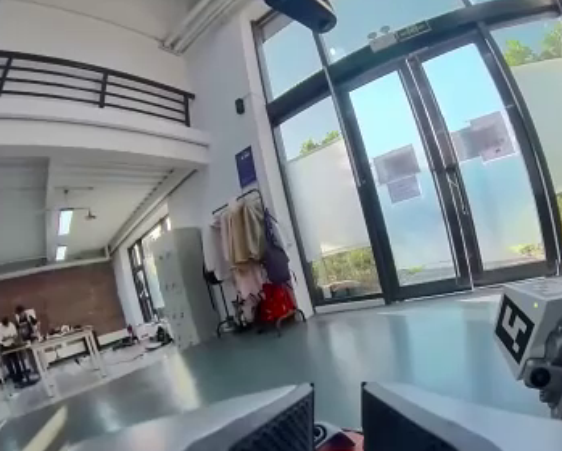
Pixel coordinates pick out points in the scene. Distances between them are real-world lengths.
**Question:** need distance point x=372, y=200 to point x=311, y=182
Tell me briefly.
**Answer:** Approximately 80 cm.

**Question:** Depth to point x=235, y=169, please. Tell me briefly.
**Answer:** Roughly 320 cm from the viewpoint.

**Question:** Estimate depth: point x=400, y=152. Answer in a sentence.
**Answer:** That's 218 cm.

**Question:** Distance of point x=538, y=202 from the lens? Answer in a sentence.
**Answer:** I'd estimate 136 cm.

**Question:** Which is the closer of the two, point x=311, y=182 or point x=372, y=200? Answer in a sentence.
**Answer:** Point x=372, y=200 is in front.

